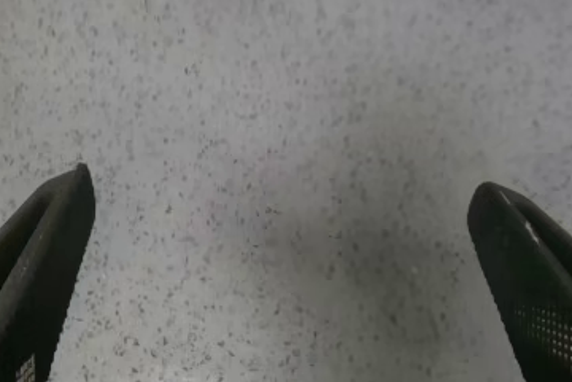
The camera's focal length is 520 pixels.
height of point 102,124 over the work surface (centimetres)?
0.0 cm
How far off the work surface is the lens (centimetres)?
24.8 cm
